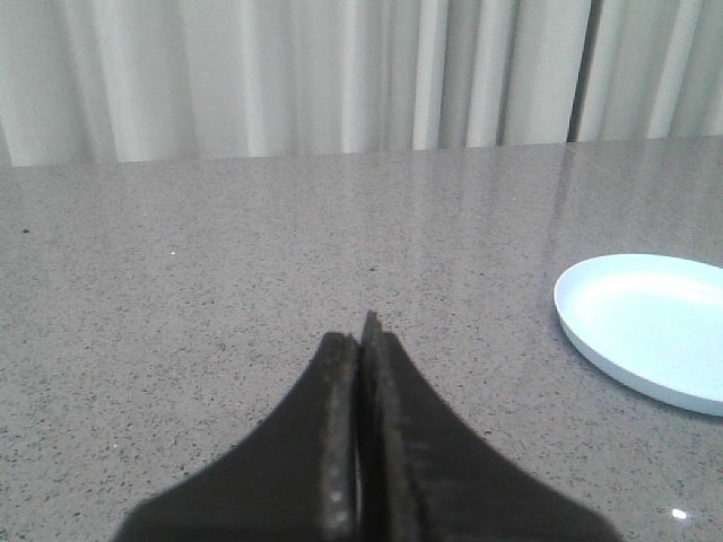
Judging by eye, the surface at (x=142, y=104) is 28.6 in from the camera.
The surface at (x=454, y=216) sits 23.9 in from the camera.
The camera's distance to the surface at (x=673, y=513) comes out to 11.1 in.
